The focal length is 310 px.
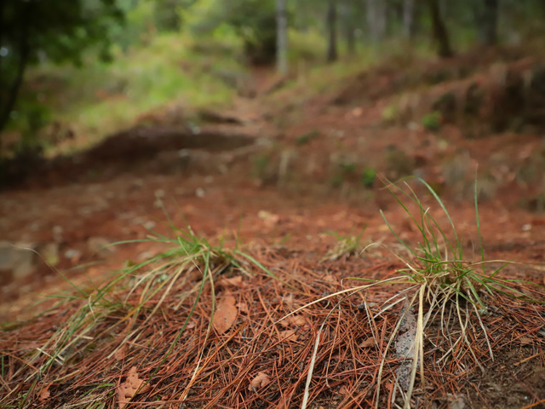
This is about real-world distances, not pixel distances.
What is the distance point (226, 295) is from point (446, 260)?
0.82 m

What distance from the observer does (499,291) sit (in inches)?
39.5

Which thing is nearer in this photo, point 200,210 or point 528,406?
point 528,406

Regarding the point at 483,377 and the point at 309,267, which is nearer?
the point at 483,377

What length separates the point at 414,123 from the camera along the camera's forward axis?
4576 mm

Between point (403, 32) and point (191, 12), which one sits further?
point (191, 12)

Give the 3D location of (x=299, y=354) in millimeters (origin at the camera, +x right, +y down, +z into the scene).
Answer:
(84, 466, 961)

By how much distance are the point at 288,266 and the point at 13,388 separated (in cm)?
106

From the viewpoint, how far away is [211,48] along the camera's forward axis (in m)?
14.8

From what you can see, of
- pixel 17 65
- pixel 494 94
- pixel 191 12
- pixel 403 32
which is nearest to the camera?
pixel 494 94

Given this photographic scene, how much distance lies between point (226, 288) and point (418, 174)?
309 centimetres

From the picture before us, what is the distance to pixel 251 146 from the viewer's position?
5.39 m

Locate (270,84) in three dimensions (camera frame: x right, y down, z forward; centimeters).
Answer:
(-9, -485, 1251)

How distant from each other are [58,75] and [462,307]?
16.8m

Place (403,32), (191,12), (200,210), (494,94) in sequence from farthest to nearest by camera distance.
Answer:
(191,12), (403,32), (494,94), (200,210)

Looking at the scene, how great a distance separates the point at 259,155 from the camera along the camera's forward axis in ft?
14.9

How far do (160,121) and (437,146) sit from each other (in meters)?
6.69

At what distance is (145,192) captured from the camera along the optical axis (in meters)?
4.02

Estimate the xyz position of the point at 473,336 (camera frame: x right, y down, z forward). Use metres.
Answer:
(0.59, 0.39, 0.90)

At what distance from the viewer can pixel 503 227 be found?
2352mm

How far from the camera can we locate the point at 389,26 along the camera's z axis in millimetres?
17119

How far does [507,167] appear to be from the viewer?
11.1ft

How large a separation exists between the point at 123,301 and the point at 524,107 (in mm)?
5124
